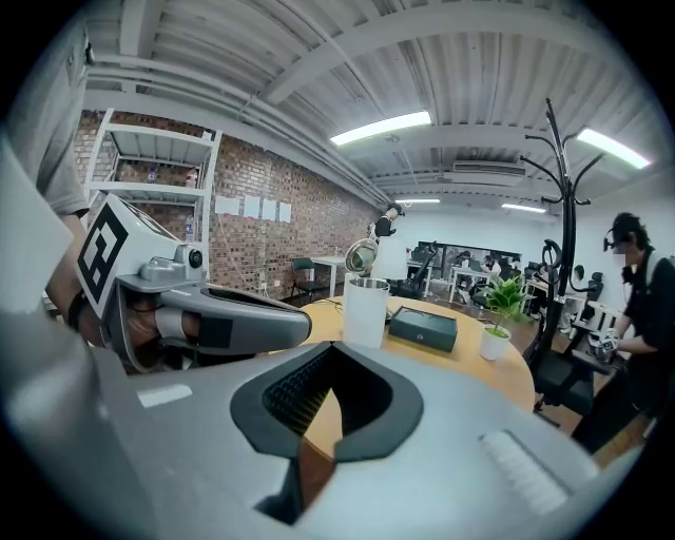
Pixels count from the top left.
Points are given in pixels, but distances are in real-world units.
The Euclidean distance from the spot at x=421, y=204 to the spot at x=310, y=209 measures 3.83 meters.
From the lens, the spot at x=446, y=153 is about 2.34 meters away.
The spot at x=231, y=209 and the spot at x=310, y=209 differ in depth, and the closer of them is the spot at x=231, y=209.
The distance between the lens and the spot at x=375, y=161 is 3.15 meters.
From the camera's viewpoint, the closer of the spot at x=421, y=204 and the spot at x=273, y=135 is the spot at x=273, y=135.
